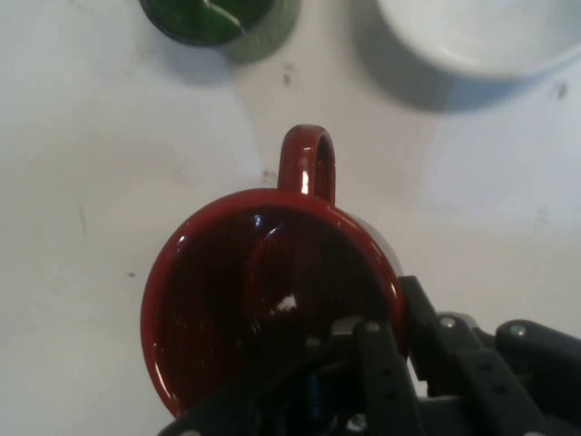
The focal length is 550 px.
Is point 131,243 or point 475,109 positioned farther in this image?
point 131,243

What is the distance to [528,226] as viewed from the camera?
1.124 ft

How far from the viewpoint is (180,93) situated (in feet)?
1.269

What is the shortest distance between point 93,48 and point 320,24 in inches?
6.35

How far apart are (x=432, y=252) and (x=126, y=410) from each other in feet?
0.818

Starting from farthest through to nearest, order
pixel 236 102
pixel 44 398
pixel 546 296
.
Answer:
1. pixel 44 398
2. pixel 236 102
3. pixel 546 296

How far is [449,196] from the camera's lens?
1.152ft

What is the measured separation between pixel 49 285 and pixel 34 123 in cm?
12.0

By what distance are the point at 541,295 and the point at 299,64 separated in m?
0.213

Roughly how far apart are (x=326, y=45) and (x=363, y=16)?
0.029 meters

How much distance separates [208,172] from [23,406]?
0.236 m

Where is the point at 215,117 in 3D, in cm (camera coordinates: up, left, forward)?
(7.0, 5.3, 38.3)

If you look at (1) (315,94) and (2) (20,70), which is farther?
(2) (20,70)

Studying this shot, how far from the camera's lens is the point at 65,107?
399 millimetres

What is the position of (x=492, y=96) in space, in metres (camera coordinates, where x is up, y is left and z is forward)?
(0.074, -0.123, 0.338)

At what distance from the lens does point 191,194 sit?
0.389 m

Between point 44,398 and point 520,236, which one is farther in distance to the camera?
point 44,398

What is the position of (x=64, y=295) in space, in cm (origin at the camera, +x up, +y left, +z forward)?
(-5.8, 16.8, 41.0)

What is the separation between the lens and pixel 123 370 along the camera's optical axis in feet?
1.332

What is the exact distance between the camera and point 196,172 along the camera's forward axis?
0.389m

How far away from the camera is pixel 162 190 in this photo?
395mm

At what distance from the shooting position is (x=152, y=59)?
0.387 m

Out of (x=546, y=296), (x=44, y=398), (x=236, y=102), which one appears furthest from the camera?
(x=44, y=398)
